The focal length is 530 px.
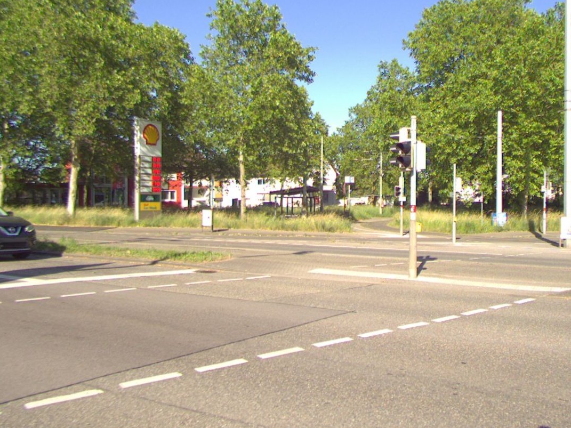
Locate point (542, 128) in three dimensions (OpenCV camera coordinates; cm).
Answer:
(1821, -580, 3612)

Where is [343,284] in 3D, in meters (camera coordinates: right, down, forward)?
(1.12, 1.29, 10.08)

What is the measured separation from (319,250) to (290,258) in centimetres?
352

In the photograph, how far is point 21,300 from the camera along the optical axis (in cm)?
861

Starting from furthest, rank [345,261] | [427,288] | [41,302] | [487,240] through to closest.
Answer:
[487,240]
[345,261]
[427,288]
[41,302]

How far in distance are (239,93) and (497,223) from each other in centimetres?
1933

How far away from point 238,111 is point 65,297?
24.3 metres

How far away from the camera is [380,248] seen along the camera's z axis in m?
19.4

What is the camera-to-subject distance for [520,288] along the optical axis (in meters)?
9.41

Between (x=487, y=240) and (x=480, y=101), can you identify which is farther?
(x=480, y=101)

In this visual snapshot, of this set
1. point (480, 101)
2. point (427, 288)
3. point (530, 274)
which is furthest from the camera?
point (480, 101)

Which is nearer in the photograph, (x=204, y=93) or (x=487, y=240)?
(x=487, y=240)

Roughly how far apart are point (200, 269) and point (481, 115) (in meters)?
35.1

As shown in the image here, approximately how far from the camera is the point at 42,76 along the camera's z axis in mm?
29669

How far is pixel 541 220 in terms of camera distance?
32624mm

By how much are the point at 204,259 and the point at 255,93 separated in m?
18.3

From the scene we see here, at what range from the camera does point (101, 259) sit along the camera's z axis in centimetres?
1443

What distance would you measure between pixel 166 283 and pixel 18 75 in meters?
27.0

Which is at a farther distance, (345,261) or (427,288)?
(345,261)

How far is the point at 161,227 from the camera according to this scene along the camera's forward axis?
109 feet

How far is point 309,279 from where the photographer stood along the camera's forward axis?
10.8 m

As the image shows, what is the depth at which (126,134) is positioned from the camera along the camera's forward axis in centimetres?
4134

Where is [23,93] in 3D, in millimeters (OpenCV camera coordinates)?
(-15196, -6764, 31956)
